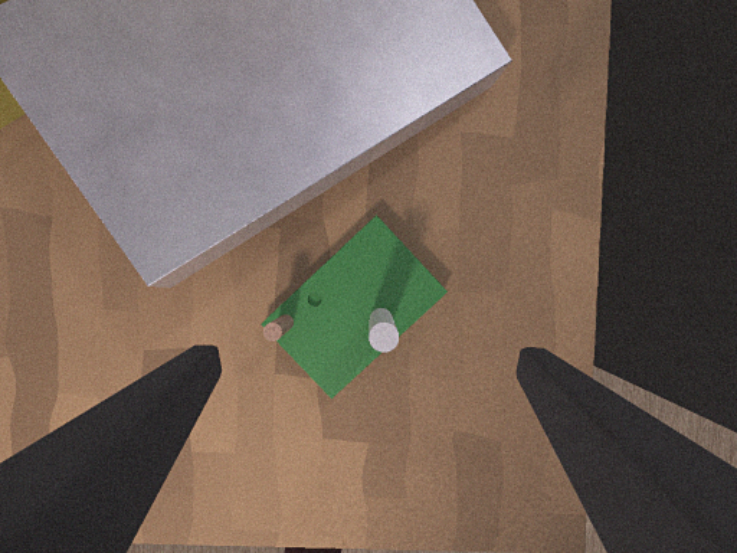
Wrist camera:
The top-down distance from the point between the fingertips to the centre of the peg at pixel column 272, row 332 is 5.8 cm.
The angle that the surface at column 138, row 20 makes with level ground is 10°.
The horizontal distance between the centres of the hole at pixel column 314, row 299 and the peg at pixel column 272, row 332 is 2.5 cm.
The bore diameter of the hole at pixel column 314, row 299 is 0.9 cm.
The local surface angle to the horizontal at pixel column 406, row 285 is 0°.
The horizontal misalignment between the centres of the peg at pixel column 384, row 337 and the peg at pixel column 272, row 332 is 6.4 cm.
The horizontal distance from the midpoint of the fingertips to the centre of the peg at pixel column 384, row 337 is 1.0 cm.
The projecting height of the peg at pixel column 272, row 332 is 3.0 cm.
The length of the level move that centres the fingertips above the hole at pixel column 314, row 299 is 3.8 cm.
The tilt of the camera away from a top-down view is 3°.
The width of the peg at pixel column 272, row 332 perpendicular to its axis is 1.1 cm.
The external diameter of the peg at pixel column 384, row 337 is 1.6 cm.
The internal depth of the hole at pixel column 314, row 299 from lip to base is 0.4 cm.
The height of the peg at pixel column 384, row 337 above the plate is 5.3 cm.
